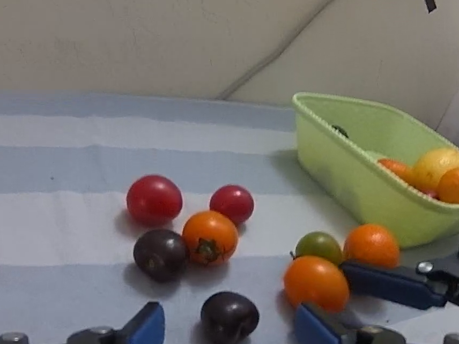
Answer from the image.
In the wrist camera's frame, what's the left/right, up/down and forward/back translation from the dark tomato at (228,318) to the green bowl at (338,170)? right 0.078 m; up 0.077 m; forward 0.126 m
Does the dark tomato at (228,318) measure narrower than 0.01 m? no
